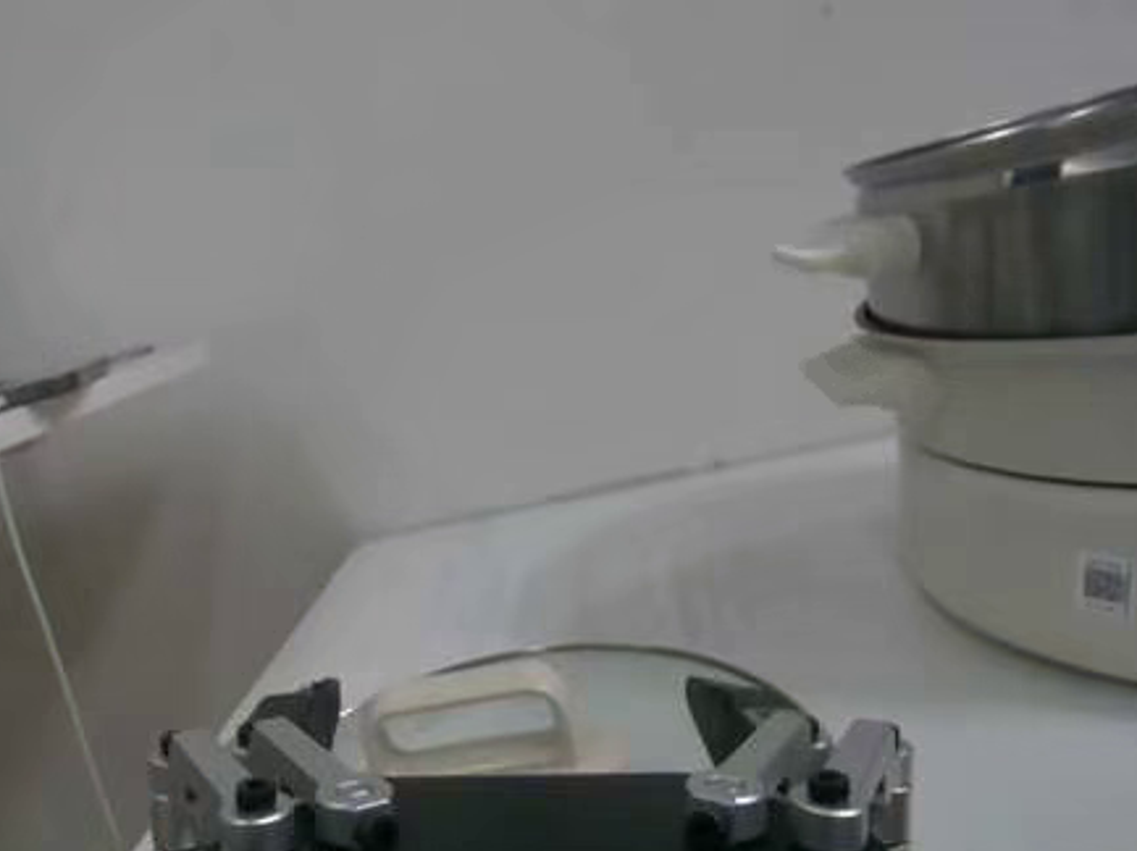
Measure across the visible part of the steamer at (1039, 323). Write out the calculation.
Physical span ≈ 21.3 cm
Opposite edges: (1039, 114), (1039, 657)
Apparent span = 657 − 114 = 543 px
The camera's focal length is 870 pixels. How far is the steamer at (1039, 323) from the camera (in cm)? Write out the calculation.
Depth = focal length × physical span ÷ apparent span = 870 × 21.3 ÷ 543 = 34.1 cm
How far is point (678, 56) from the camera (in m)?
0.639
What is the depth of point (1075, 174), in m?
0.283
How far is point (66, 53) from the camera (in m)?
0.699
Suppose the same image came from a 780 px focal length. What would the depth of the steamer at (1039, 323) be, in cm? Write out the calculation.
Depth = focal length × physical span ÷ apparent span = 780 × 21.3 ÷ 543 = 30.6 cm
